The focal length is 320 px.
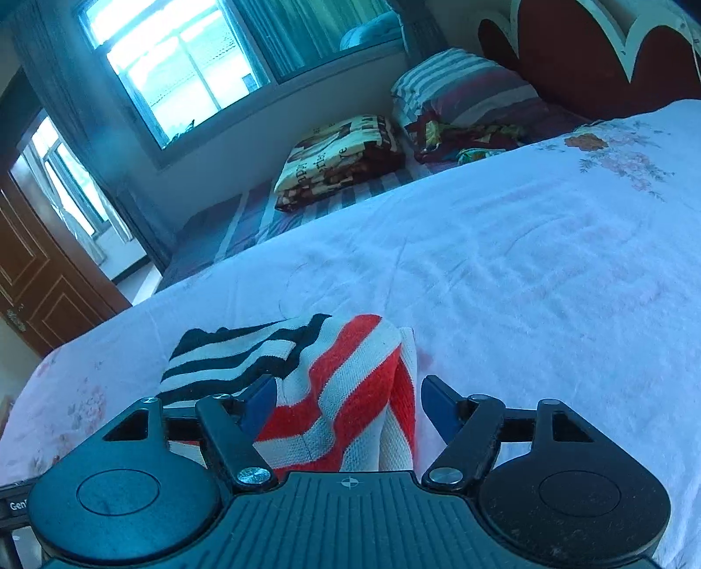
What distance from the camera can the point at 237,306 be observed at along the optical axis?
1.232 ft

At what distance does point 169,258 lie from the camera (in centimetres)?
172.9

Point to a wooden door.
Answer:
[40,285]

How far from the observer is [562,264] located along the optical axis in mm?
223

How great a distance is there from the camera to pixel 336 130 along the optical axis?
1.307 metres

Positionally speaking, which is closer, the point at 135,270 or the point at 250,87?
the point at 250,87

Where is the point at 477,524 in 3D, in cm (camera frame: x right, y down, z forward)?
(2.2, 3.7, 4.2)

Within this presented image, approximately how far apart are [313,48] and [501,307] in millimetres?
2998

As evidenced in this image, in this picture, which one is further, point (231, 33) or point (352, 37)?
point (352, 37)

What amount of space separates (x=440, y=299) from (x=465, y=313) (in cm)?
2.7

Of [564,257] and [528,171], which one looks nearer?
[564,257]

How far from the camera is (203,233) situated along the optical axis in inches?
58.30

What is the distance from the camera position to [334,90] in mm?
1435

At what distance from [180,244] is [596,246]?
1.737m

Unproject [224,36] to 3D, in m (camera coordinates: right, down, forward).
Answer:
(-0.725, -1.584, 1.343)

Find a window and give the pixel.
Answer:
(184,66)

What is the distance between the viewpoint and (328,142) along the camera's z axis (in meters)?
1.223

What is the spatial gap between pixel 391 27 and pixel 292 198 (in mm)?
1395

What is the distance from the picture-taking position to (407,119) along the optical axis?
1.217 m
